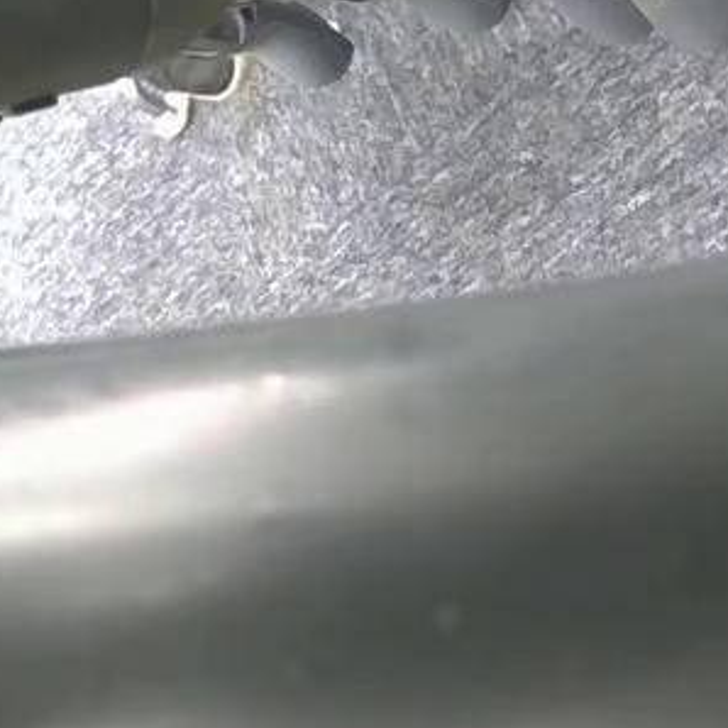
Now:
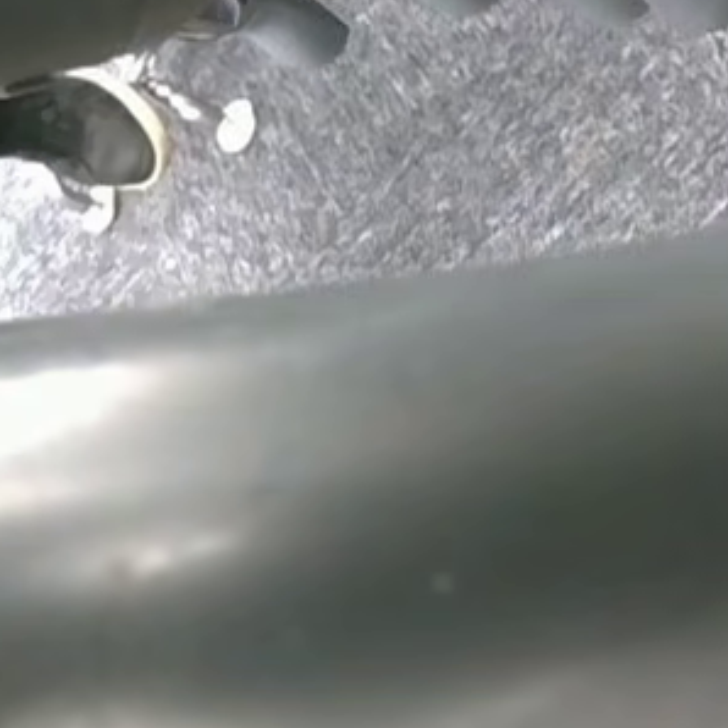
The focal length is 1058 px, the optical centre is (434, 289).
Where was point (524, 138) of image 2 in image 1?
[619, 96]
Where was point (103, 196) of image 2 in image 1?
[178, 102]
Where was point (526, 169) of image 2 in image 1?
[617, 129]
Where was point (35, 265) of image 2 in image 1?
[102, 162]
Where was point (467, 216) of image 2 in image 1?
[550, 170]
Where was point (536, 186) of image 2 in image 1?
[626, 148]
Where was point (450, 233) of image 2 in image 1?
[530, 185]
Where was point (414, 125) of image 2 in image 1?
[505, 69]
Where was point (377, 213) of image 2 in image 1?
[456, 155]
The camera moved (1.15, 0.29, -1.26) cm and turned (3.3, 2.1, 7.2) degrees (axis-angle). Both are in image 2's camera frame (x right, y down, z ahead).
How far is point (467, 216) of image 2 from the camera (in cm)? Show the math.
Same point in image 1: (550, 170)
Lens distortion: small
Without the rotation = (550, 170) rotated by (-3.3, -2.1, -7.2) degrees = (499, 220)
Shift in x = 499 − 467 = 32 px
Pixels from centre = 499 − 434 = 65 px
Depth = (focal length × move right − pixels from centre × move ahead) ÷ shift = (1058 × 1.15 − 65 × (-1.26)) ÷ 32 = (1216.7 − (-81.9)) ÷ 32 = 1298.6 ÷ 32 = 40.6 cm
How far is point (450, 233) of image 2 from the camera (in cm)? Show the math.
Same point in image 1: (530, 185)
Lens distortion: small
Without the rotation = (530, 185) rotated by (-3.3, -2.1, -7.2) degrees = (481, 238)
Shift in x = 481 − 450 = 31 px
Pixels from centre = 481 − 434 = 47 px
Depth = (focal length × move right − pixels from centre × move ahead) ÷ shift = (1058 × 1.15 − 47 × (-1.26)) ÷ 31 = (1216.7 − (-59.22)) ÷ 31 = 1275.92 ÷ 31 = 41.2 cm
